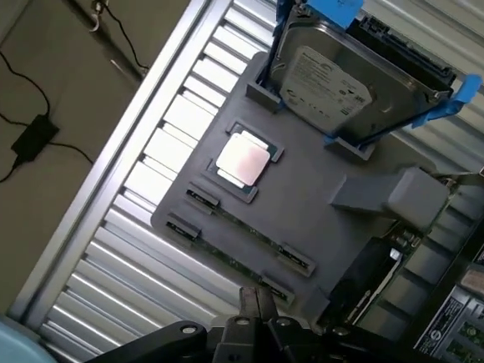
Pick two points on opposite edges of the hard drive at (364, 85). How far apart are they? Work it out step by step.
Real size ≈ 9.9 cm
Opposite edges: (283, 32), (414, 118)
Size in the image = √((414 - 283)² + (118 - 32)²) = 157 px
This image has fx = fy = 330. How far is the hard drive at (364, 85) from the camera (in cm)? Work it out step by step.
Distance = focal length × real size / size in the image = 330 × 9.9 / 157 = 20.8 cm
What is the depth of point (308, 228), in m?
0.327
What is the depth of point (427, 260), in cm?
33.7
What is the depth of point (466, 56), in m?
0.327
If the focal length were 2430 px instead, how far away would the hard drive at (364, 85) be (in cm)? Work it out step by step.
Distance = focal length × real size / size in the image = 2430 × 9.9 / 157 = 153.2 cm
